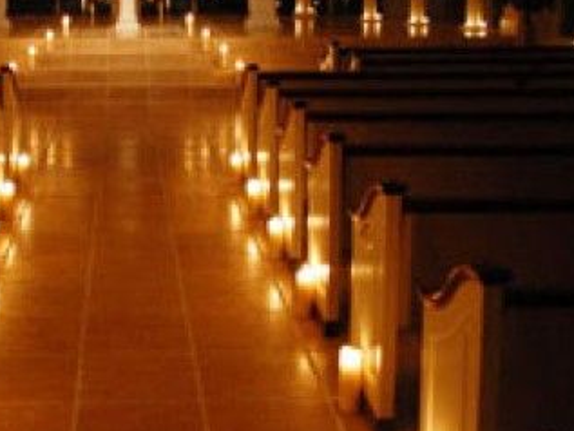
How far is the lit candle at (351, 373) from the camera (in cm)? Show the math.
Edges: (350, 344), (350, 411)
Physical size ≈ 22.4 cm
Apparent size = 411 - 344 = 67 px
Focal length ≈ 1240 px
Depth = focal length · physical size / apparent size = 1240 · 22.4 / 67 = 414.6 cm
